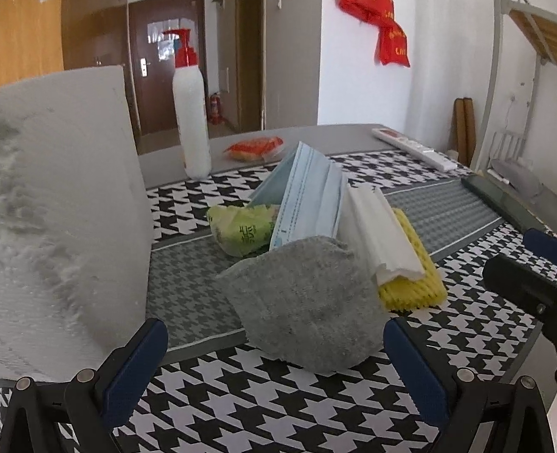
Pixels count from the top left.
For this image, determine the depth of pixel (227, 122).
323.2 cm.

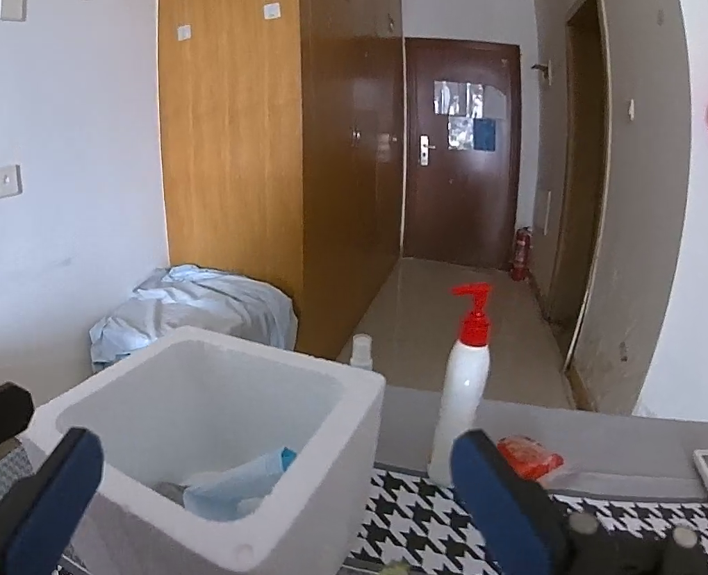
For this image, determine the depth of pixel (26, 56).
79.9 cm.

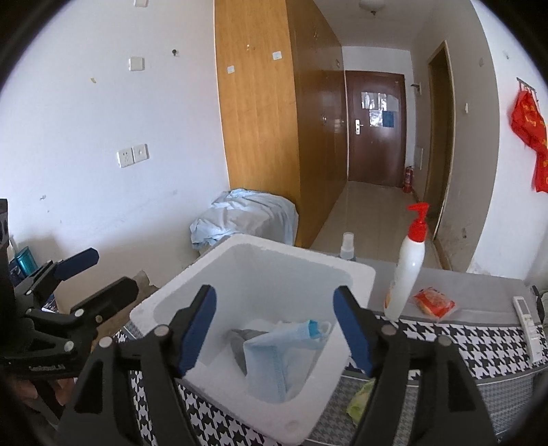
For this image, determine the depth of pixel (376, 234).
193.8 cm.

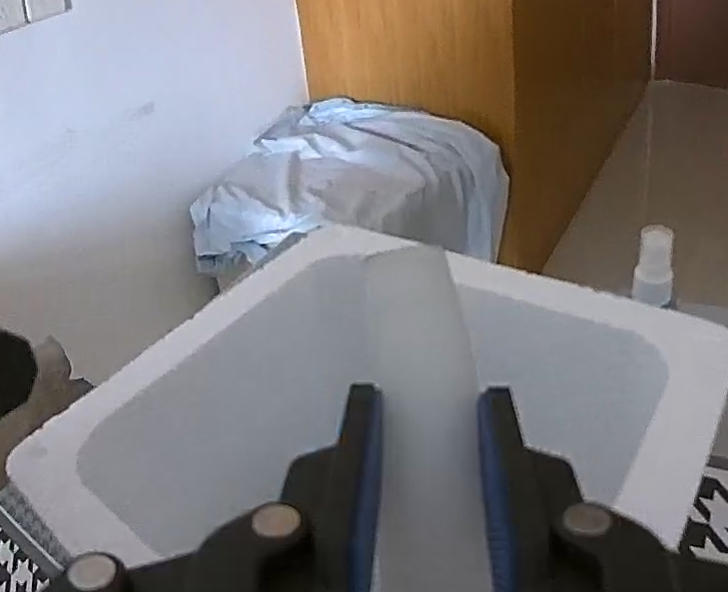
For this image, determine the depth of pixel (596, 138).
212.3 cm.

